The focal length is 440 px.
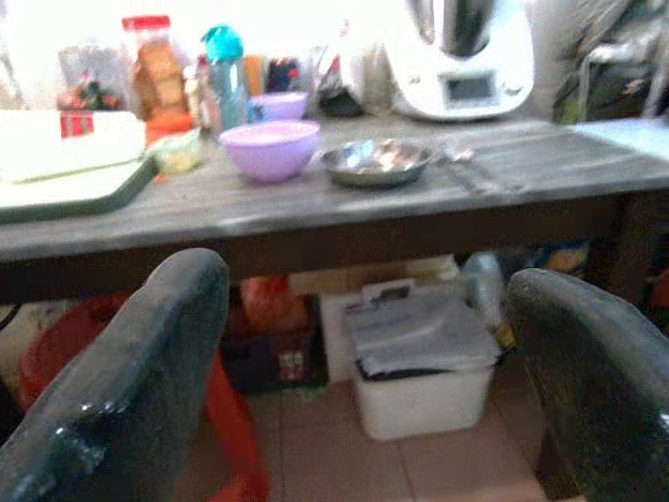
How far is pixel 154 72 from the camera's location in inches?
37.53

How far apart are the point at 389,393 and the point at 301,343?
29.3cm

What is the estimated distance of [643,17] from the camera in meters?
0.947

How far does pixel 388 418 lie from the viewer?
1.014 m

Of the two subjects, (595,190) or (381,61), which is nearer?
(595,190)

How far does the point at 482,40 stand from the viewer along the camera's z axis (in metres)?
0.900

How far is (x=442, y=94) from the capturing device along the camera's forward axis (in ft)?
2.867

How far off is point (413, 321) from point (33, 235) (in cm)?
75.3

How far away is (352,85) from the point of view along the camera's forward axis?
1043 mm

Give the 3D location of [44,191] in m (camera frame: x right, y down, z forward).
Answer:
(-0.394, -0.081, 0.595)

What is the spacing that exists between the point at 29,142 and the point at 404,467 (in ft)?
3.076

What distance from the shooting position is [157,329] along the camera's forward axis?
68mm

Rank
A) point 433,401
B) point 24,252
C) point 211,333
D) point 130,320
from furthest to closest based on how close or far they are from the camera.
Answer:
point 433,401
point 24,252
point 211,333
point 130,320

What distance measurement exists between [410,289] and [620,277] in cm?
51.8

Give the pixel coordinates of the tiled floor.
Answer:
[362,466]

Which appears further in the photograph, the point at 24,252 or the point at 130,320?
the point at 24,252

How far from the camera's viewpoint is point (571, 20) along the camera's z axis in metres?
1.136

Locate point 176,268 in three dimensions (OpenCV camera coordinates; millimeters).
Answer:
(-31, 3, 86)
